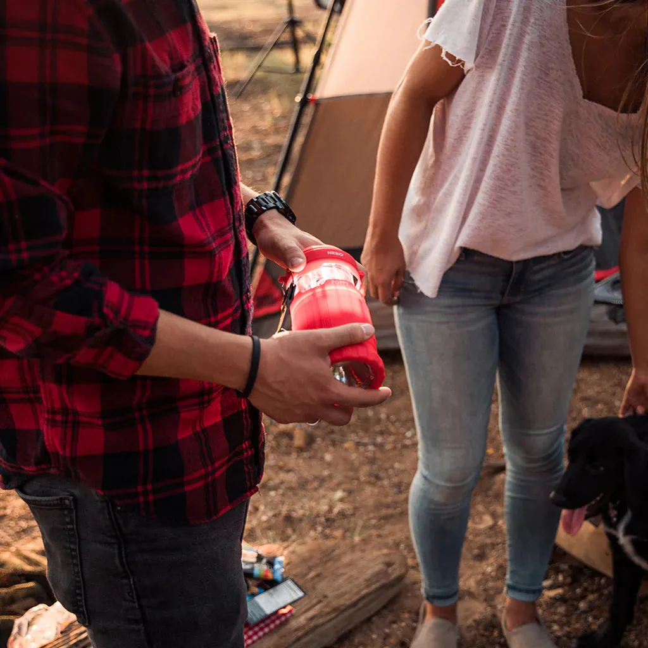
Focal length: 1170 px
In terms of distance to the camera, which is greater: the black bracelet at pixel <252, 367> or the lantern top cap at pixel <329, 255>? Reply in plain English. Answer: The lantern top cap is the farther one.
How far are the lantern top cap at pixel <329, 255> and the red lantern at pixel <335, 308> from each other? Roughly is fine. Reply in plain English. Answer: 0.1 meters
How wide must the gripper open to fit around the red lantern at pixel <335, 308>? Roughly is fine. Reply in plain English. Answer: Approximately 0.1 meters.
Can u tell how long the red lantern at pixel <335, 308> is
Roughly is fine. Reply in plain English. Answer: Somewhere around 0.2 meters.
